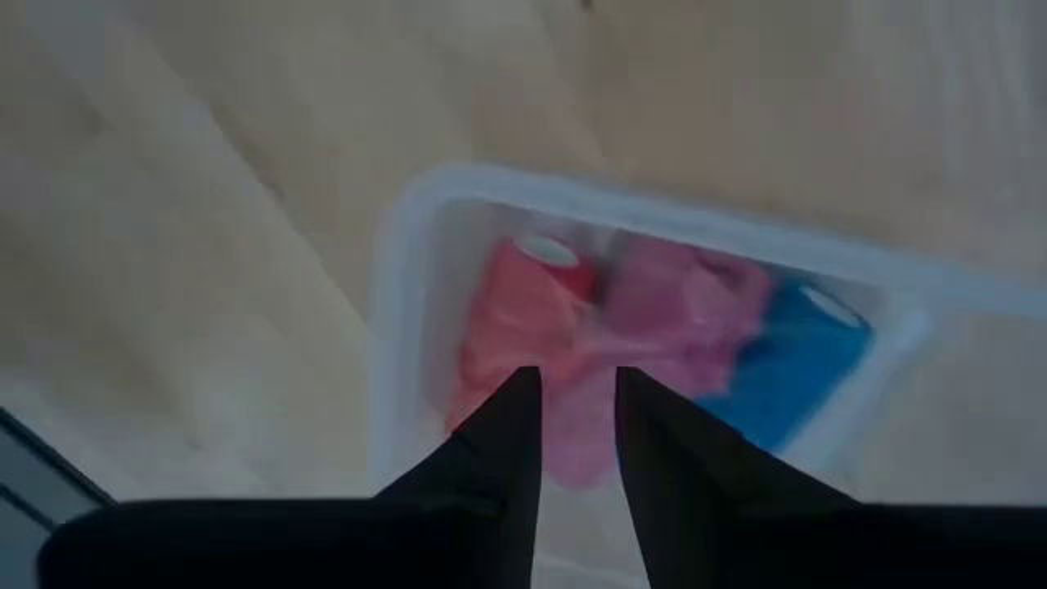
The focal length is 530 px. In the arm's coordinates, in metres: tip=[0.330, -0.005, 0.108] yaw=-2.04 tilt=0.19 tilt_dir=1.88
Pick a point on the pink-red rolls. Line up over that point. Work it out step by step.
Pink-red rolls: at (563, 354)
Spot straight below the gripper: (592, 215)
Error right in the image: about -0.007 m
Error up in the image: about -0.045 m
Image right, in the arm's axes = (cos(yaw), sin(yaw)) = (cos(-2.04), sin(-2.04)) = (-0.452, -0.892)
Image up, in the arm's axes = (-sin(yaw), cos(yaw)) = (0.892, -0.452)
Move = error right * image right + error up * image up = -0.007 * (-0.452, -0.892) + (-0.045) * (0.892, -0.452) = (-0.037, 0.027) m
Goal = tip + move = (0.330, -0.005) + (-0.037, 0.027) = (0.293, 0.022) m
Distance to move = sqrt((-0.037)^2 + 0.027^2) = 0.046 m
Lined up before moving (within 0.02 m)? 0.046 >= 0.02, so no
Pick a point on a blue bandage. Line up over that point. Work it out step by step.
Blue bandage: at (790, 368)
Spot straight below the gripper: (592, 215)
Error right in the image: about 0.077 m
Error up in the image: about -0.047 m
Image right, in the arm's axes = (cos(yaw), sin(yaw)) = (cos(-2.04), sin(-2.04)) = (-0.452, -0.892)
Image up, in the arm's axes = (-sin(yaw), cos(yaw)) = (0.892, -0.452)
Move = error right * image right + error up * image up = 0.077 * (-0.452, -0.892) + (-0.047) * (0.892, -0.452) = (-0.077, -0.047) m
Goal = tip + move = (0.330, -0.005) + (-0.077, -0.047) = (0.253, -0.052) m
Distance to move = sqrt((-0.077)^2 + (-0.047)^2) = 0.090 m
Lined up before moving (within 0.02 m)? 0.090 >= 0.02, so no
